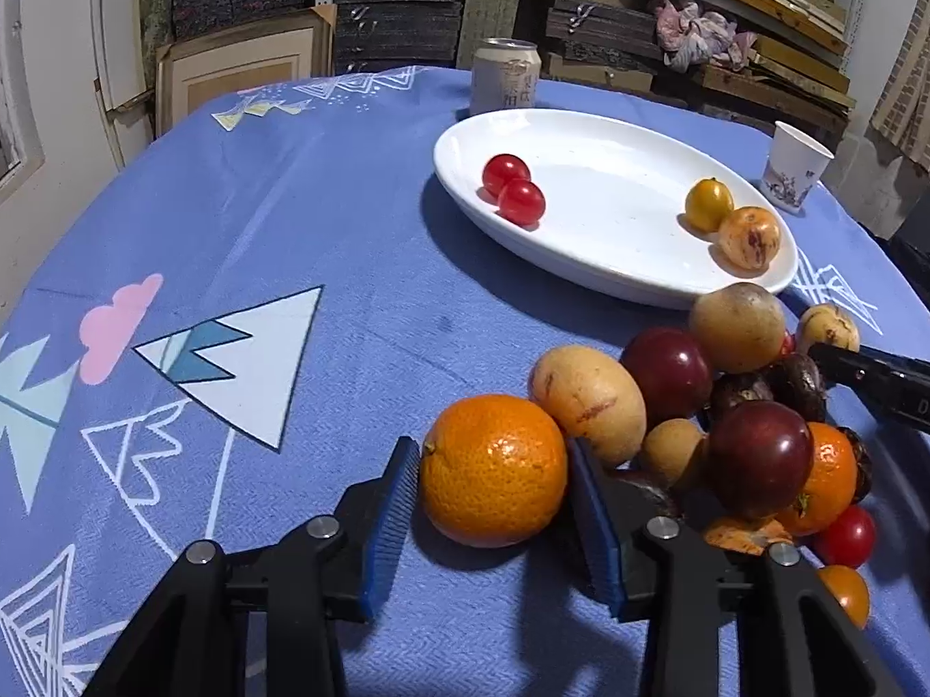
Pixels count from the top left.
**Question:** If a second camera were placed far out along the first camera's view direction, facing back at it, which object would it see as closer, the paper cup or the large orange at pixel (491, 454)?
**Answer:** the paper cup

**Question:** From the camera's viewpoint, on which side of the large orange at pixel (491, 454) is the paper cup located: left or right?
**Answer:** right

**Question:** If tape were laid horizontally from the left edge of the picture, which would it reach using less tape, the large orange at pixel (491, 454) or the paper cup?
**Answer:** the large orange

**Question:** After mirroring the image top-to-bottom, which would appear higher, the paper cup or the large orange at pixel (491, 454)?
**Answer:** the large orange

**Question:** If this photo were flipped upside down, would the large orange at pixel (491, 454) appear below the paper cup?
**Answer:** no

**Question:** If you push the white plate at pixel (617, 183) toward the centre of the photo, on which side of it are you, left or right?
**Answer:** right

